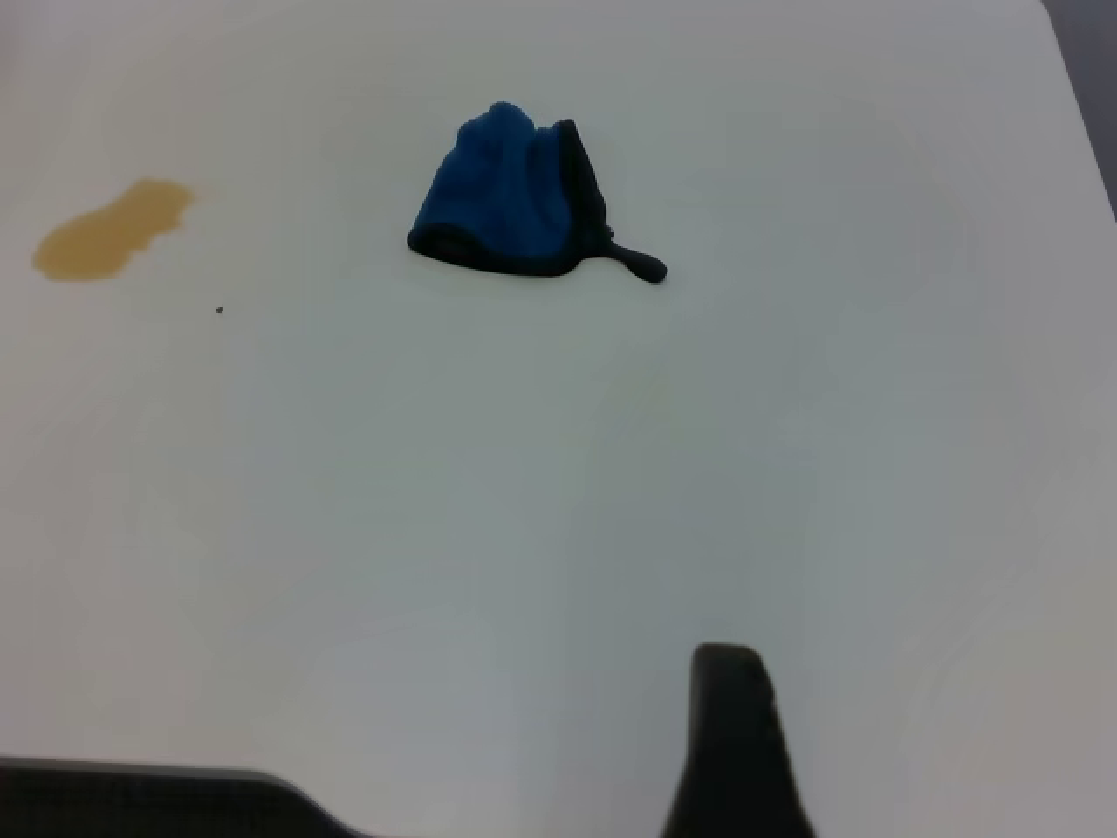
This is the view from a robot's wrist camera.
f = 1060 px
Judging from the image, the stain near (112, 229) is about 9.7 cm long.
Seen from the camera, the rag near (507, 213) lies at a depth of 61.6 cm.
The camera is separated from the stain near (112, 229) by 61.7 cm.
